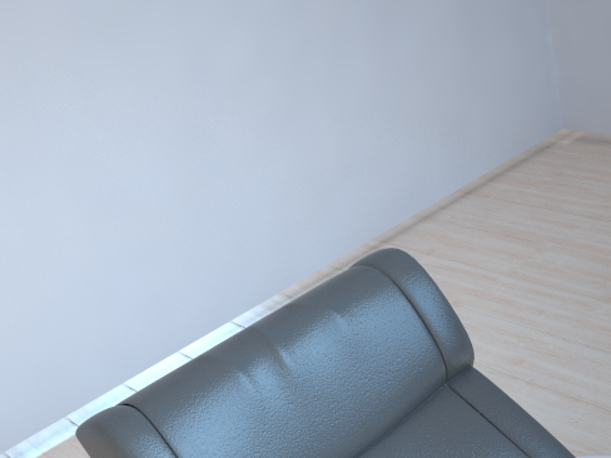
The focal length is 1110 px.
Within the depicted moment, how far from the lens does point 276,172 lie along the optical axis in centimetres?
416

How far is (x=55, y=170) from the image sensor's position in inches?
141

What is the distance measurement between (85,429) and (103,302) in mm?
1921

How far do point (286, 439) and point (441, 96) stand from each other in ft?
9.46

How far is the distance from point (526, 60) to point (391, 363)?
308 cm

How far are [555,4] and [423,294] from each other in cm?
306

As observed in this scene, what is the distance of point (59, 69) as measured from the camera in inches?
139

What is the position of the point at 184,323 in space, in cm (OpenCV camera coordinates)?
(-44, 34, 402)

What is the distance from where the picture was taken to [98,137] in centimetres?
367

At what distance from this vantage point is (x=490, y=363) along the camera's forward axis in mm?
3554

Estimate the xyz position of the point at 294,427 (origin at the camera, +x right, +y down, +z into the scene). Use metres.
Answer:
(-0.02, 0.36, 1.97)

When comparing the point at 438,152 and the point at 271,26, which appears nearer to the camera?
the point at 271,26

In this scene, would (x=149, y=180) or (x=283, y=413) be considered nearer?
(x=283, y=413)

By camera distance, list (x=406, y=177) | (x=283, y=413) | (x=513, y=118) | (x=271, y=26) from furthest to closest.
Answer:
(x=513, y=118)
(x=406, y=177)
(x=271, y=26)
(x=283, y=413)

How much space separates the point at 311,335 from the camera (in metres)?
2.05

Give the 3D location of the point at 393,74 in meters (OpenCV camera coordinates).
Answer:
(0.34, -0.60, 4.44)

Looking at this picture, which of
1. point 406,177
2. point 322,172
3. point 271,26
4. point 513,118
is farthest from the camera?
point 513,118

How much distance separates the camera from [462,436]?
2065 mm

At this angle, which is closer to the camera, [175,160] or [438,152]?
[175,160]

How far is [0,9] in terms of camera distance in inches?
133

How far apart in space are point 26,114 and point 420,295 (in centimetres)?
181

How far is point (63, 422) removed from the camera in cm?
376

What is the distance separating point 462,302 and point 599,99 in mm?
1436
